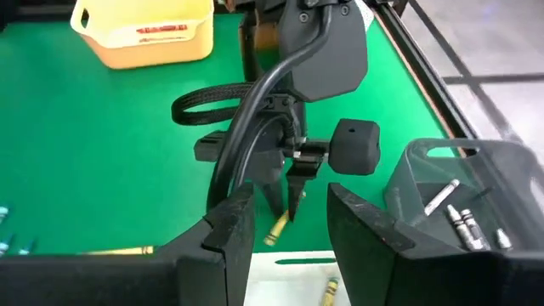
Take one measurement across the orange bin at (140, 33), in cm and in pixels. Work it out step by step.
Actual span ≈ 18.0 cm
Edges: (80, 34), (212, 34)
Span in the image = 212 - 80 = 132 px
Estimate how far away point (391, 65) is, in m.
0.48
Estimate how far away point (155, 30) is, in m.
0.50
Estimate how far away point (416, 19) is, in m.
2.06
